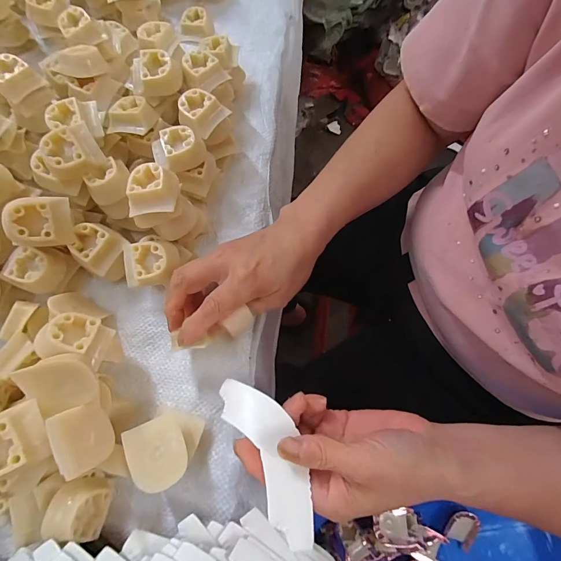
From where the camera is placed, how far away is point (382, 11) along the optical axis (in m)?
1.14

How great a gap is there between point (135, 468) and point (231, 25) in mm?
496

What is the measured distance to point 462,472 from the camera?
0.695 ft

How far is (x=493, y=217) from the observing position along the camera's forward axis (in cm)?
23.7

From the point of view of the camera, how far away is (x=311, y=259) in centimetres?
27.9

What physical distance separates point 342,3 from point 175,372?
1.24 meters

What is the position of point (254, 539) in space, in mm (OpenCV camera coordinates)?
(-18, 179, 231)

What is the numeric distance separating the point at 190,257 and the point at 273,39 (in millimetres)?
307

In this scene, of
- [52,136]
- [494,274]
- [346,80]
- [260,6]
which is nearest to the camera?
[494,274]

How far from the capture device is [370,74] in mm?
1238

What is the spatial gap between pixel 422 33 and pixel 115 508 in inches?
17.54

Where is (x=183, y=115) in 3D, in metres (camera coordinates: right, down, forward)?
(-0.089, -0.151, 0.306)

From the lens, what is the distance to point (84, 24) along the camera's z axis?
32.5 cm

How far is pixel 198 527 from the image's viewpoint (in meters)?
0.23

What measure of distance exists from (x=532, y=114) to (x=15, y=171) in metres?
0.44

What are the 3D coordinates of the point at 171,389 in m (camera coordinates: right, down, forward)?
(-0.093, 0.093, 0.285)

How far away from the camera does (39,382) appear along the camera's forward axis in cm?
21.7

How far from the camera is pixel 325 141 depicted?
4.030 feet

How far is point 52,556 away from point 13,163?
0.34 metres

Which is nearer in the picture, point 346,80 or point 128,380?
point 128,380

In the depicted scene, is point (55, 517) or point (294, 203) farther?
point (294, 203)

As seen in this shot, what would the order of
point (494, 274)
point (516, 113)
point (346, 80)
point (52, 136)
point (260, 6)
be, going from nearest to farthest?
point (516, 113) < point (494, 274) < point (52, 136) < point (260, 6) < point (346, 80)

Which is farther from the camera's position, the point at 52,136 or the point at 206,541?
the point at 52,136
